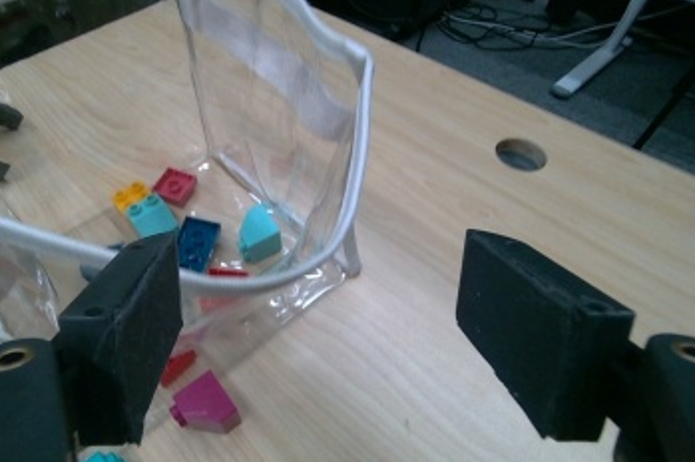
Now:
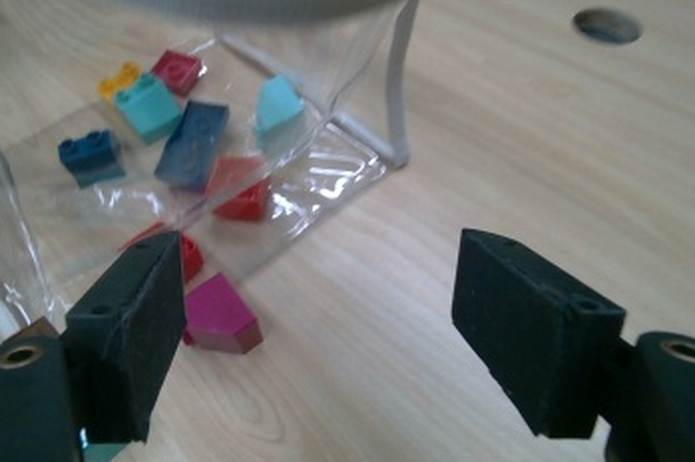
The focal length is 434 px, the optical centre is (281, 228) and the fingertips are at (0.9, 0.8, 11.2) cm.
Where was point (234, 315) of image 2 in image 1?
[219, 405]
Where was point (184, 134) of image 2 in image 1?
[182, 244]
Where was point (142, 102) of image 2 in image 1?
[149, 218]
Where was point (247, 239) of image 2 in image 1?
[232, 337]
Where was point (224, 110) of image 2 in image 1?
[216, 226]
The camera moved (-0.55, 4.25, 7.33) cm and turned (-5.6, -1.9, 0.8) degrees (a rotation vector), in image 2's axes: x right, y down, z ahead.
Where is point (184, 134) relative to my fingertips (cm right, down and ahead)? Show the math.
Match in image 1: (182, 244)
Lens distortion: small
Corrected for the turn = (182, 244) rotated by (5.6, 1.9, -0.8) degrees = (197, 203)
Parallax in y = 203 - 134 = 69 px
Pixels from centre = 203 - 228 = -25 px
Depth = (focal length × move down - pixels from centre × move ahead) / parallax = (434 × 4.25 - (-25) × 7.33) / 69 = (1844.5 - (-183.25)) / 69 = 2027.75 / 69 = 29.4 cm
Right of the camera = (x - centre x) × depth / focal length = (184 - 281) × 29.4 / 434 = -6.6 cm
Down from the camera = (y - centre y) × depth / focal length = (134 - 228) × 29.4 / 434 = -6.4 cm
From the fingertips = (right, down, depth) - fingertips = (-6.6, -6.4, 29.4) - (0.9, 0.8, 11.2) = (-7.5, -7.2, 18.2) cm
Between the fingers? no
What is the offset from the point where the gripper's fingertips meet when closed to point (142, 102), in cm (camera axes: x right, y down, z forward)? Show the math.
Match in image 1: (149, 218)
Lens distortion: small
Corrected for the turn = (149, 218) rotated by (5.6, 1.9, -0.8) degrees = (163, 177)
Parallax in y = 177 - 102 = 75 px
Pixels from centre = 177 - 228 = -51 px
Depth = (focal length × move down - pixels from centre × move ahead) / parallax = (434 × 4.25 - (-51) × 7.33) / 75 = (1844.5 - (-373.83)) / 75 = 2218.33 / 75 = 29.6 cm
Right of the camera = (x - centre x) × depth / focal length = (142 - 281) × 29.6 / 434 = -9.5 cm
Down from the camera = (y - centre y) × depth / focal length = (102 - 228) × 29.6 / 434 = -8.6 cm
From the fingertips = (right, down, depth) - fingertips = (-9.5, -8.6, 29.6) - (0.9, 0.8, 11.2) = (-10.4, -9.4, 18.4) cm
Between the fingers? no
